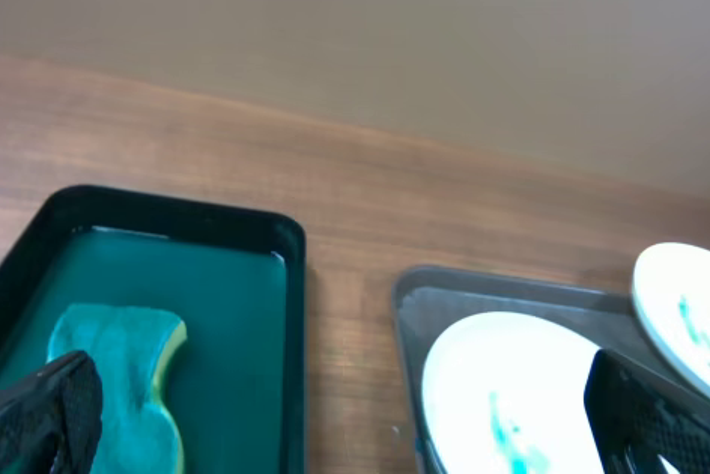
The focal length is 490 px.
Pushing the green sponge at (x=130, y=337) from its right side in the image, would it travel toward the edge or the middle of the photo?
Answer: the edge
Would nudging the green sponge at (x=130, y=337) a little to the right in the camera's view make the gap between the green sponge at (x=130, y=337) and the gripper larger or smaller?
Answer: smaller
